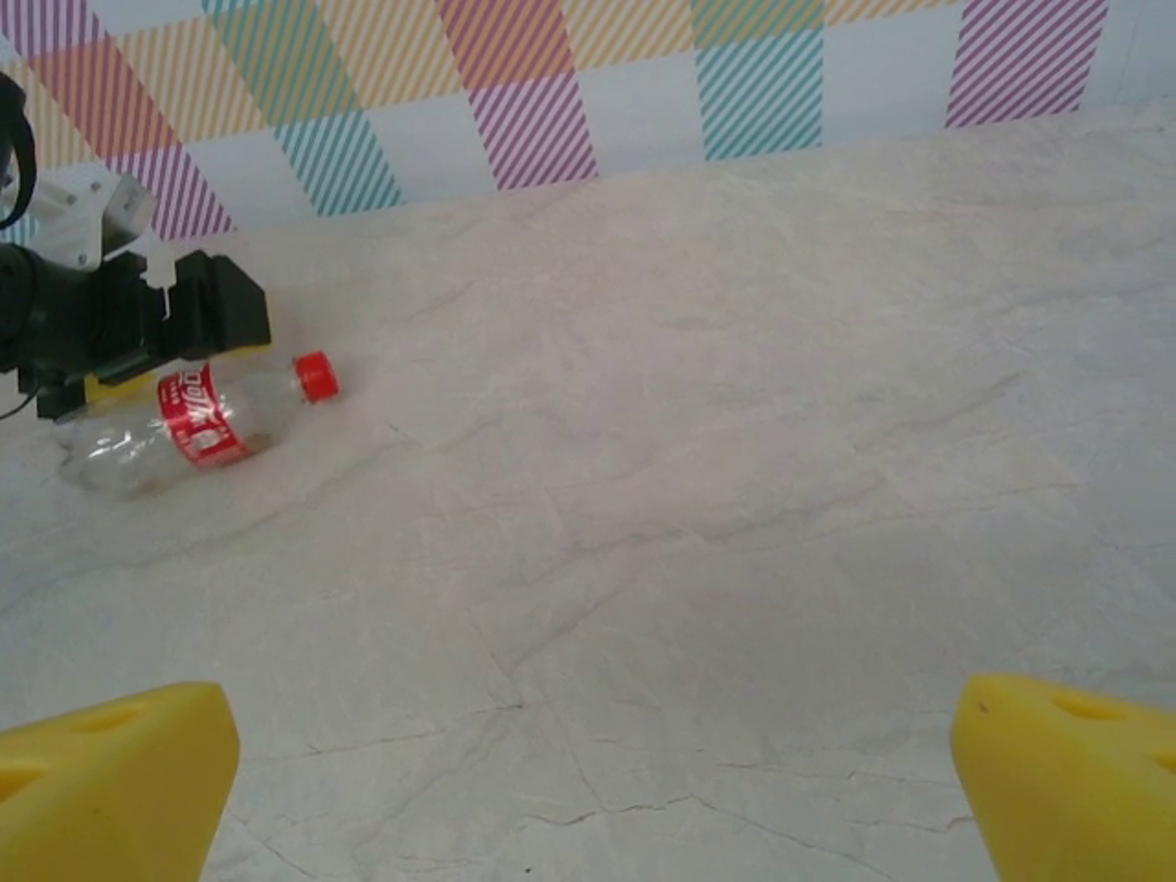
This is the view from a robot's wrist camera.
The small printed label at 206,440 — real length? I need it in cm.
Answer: 5.9
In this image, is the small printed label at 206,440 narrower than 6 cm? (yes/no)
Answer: Yes.
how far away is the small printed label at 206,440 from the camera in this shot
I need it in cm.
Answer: 41.7
